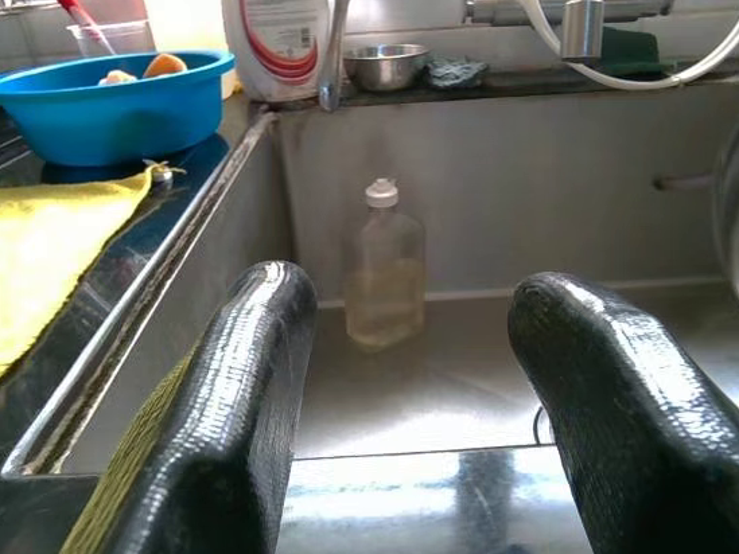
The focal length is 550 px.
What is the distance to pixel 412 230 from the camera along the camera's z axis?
513mm

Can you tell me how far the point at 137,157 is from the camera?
35.5cm

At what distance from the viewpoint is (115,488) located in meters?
0.06

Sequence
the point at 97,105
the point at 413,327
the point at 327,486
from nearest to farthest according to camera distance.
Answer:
the point at 327,486, the point at 97,105, the point at 413,327

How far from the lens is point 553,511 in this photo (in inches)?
4.49

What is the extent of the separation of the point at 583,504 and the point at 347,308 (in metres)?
0.46

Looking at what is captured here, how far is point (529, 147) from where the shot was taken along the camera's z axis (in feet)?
1.72

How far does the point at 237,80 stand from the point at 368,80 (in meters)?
0.13

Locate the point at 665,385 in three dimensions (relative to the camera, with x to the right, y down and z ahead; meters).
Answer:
(0.034, 0.012, 0.061)

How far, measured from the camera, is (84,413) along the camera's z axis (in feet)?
0.53

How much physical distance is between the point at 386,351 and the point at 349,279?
0.09 metres

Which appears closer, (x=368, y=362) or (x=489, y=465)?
(x=489, y=465)

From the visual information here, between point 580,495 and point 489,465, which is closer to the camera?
point 580,495

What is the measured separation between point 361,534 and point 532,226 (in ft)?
1.64

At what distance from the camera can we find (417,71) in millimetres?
504

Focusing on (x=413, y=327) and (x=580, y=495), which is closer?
(x=580, y=495)

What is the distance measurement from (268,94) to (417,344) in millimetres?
283

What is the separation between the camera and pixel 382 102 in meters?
0.50

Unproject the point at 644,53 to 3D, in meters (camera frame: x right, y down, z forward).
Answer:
(0.269, -0.220, 0.509)

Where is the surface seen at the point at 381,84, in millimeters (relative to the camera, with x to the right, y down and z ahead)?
(11, -182, 498)

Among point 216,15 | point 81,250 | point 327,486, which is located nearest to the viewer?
point 327,486

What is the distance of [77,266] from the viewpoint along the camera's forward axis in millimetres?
226

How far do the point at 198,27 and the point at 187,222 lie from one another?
0.974 feet
